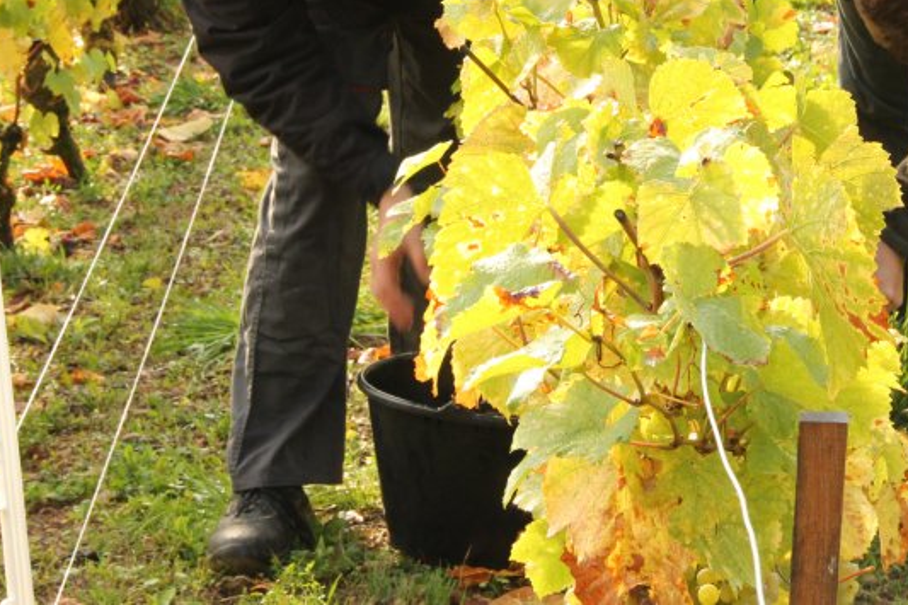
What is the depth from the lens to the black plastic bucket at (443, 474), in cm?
625.4
